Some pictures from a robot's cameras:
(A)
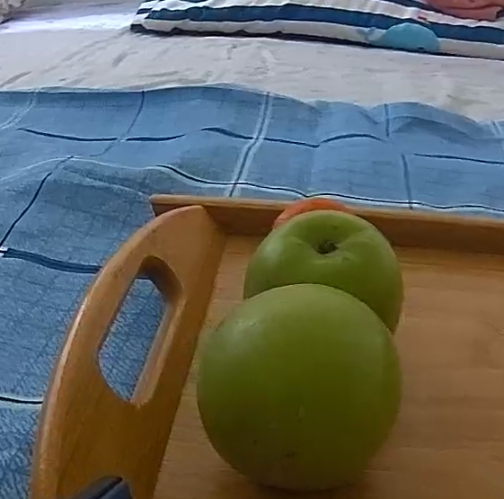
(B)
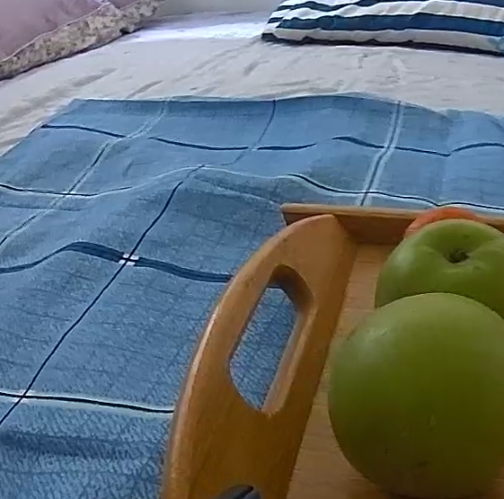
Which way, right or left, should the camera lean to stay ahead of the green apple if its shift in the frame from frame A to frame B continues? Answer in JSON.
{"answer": "right"}
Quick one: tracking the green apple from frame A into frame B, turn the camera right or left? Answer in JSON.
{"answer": "right"}
